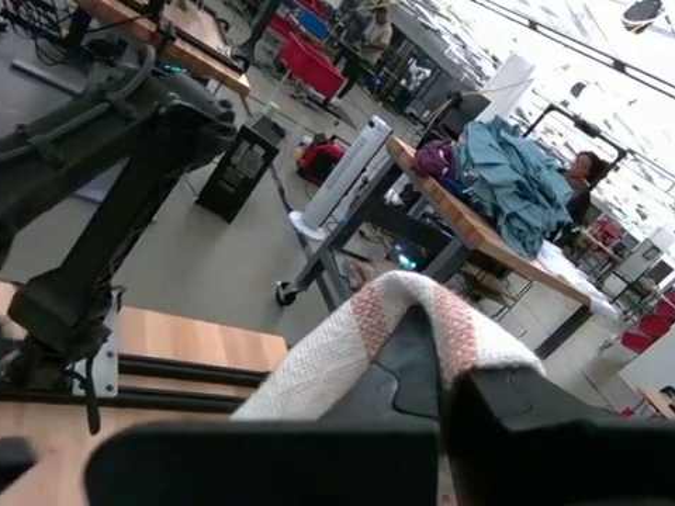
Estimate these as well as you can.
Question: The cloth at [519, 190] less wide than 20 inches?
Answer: yes

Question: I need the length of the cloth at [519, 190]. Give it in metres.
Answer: 0.556

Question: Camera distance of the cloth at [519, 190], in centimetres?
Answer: 175.6

